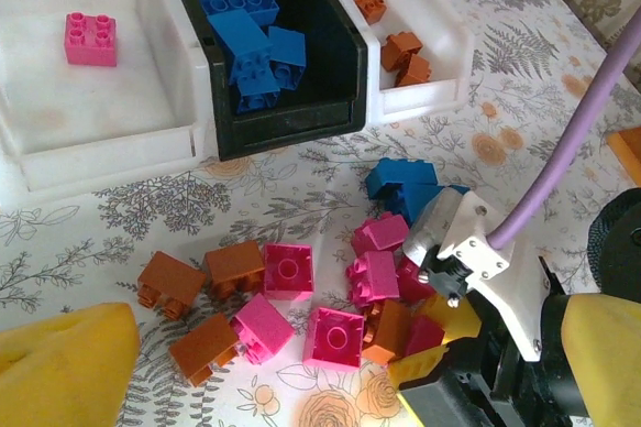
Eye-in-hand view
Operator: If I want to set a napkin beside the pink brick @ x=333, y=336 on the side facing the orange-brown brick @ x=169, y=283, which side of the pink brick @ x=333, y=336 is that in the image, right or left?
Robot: left
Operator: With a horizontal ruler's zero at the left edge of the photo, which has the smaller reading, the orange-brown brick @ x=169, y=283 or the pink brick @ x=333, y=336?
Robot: the orange-brown brick
